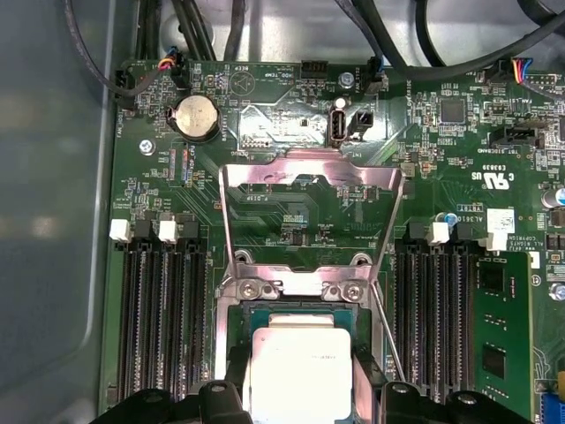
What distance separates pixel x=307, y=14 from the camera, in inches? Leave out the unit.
7.4
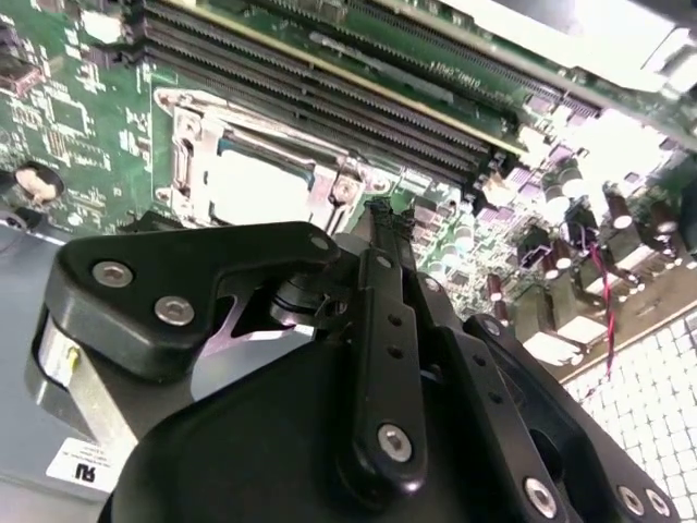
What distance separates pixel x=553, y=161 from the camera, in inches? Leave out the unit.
6.4
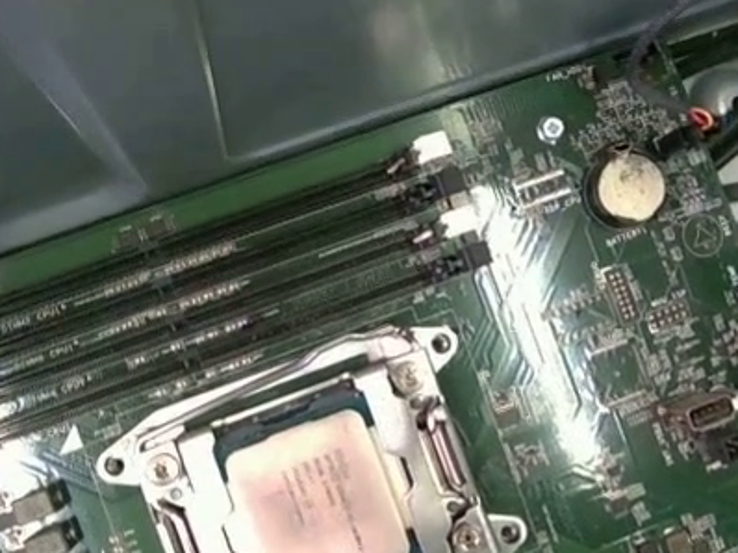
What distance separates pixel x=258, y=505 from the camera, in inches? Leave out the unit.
7.4
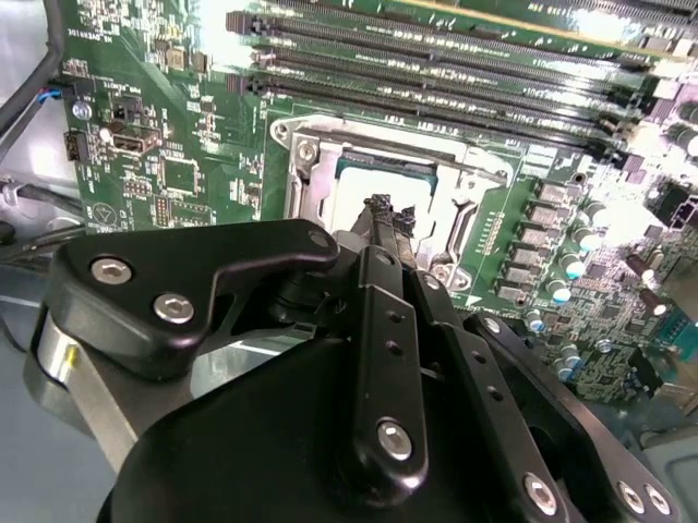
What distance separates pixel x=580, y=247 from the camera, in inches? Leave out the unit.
7.3
